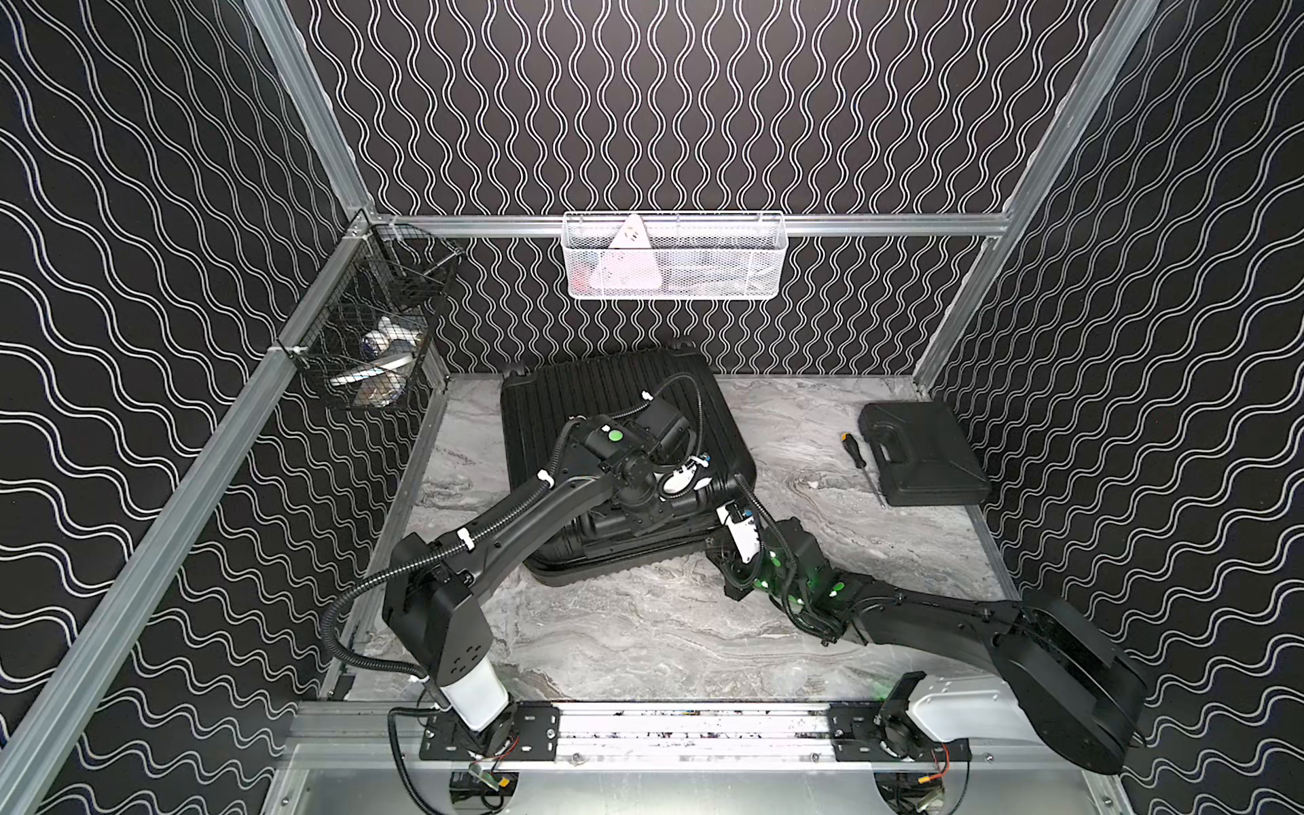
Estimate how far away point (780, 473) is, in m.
1.06
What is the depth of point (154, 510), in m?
0.54
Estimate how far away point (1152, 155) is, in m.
0.69
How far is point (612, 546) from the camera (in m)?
0.80
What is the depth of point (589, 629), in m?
0.86
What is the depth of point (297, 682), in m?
0.78
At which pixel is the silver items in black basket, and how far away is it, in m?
(387, 351), 0.873 m
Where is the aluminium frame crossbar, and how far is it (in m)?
(383, 223), 0.928 m
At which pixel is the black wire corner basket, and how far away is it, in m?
(363, 340), 0.856 m
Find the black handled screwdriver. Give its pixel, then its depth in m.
(852, 445), 1.077 m
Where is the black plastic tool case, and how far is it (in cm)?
(921, 452), 102.0 cm
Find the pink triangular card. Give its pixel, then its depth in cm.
(629, 263), 88.5 cm
